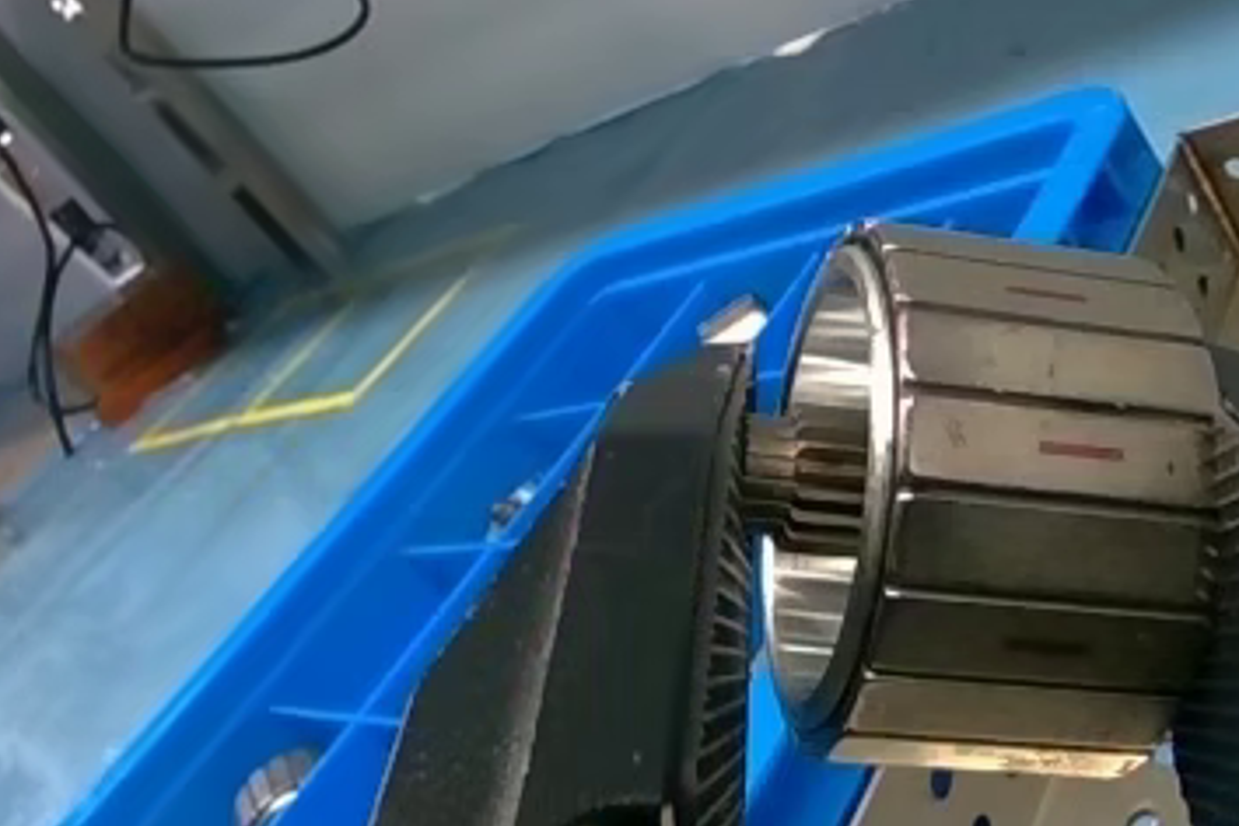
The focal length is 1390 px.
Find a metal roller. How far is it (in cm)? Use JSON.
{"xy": [978, 470], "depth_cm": 8.0}
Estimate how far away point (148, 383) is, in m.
1.019
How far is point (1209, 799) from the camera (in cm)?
8.1
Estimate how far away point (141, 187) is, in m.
1.154
